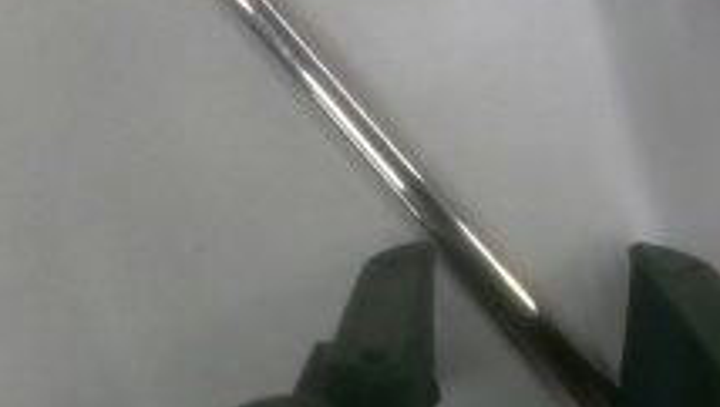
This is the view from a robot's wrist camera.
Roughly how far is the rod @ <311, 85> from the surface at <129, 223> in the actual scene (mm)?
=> My estimate is 33mm.
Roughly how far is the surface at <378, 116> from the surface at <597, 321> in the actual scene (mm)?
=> My estimate is 45mm.
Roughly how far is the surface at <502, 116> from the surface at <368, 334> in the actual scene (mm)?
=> My estimate is 48mm.
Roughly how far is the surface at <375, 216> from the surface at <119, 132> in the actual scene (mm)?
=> My estimate is 38mm.
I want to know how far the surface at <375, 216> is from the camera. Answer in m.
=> Estimated at 0.108m.
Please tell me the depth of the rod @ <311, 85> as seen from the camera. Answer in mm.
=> About 108mm.
